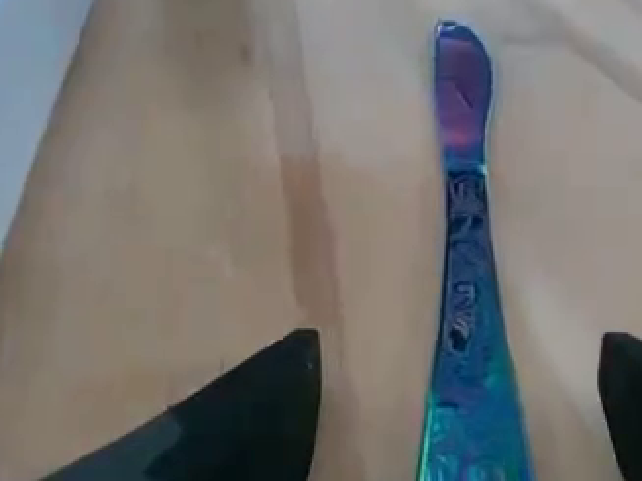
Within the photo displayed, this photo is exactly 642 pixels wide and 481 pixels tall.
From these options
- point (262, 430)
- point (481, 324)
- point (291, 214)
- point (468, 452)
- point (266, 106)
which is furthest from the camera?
point (266, 106)

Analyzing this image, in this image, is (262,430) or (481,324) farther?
(481,324)

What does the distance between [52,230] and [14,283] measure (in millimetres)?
18

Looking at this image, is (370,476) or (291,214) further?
(291,214)

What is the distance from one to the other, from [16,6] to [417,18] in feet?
0.493

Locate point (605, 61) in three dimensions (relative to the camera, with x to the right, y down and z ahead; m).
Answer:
(0.101, -0.064, 0.218)

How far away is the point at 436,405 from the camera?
0.348 feet

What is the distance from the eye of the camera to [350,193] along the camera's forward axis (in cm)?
16.2

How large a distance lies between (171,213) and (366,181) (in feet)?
0.158

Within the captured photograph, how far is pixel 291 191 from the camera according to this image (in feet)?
0.537

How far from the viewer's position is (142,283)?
0.139 meters

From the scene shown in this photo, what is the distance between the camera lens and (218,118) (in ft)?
0.644

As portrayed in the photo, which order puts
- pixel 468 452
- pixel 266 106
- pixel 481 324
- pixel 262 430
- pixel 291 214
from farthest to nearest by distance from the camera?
1. pixel 266 106
2. pixel 291 214
3. pixel 481 324
4. pixel 468 452
5. pixel 262 430

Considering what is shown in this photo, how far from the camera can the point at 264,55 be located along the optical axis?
0.232 m

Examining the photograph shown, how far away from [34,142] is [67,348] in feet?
0.252

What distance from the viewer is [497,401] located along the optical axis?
10.5 cm

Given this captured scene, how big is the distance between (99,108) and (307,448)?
145mm

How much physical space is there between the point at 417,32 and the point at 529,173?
10.5 centimetres

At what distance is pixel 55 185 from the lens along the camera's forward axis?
0.563ft

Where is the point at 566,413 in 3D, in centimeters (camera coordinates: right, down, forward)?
(4.2, 3.0, 10.5)

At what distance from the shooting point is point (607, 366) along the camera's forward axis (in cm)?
9.7

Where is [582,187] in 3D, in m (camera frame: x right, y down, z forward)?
(0.067, -0.014, 0.157)

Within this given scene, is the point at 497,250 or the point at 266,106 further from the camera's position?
the point at 266,106
